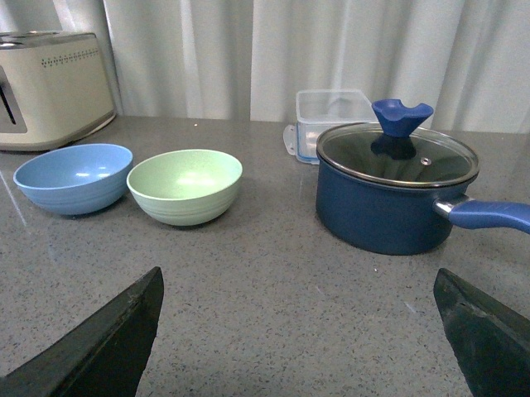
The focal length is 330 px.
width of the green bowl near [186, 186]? approximately 4.9 inches
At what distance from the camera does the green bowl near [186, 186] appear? approximately 17.4 inches
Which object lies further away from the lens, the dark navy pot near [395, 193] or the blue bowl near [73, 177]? the blue bowl
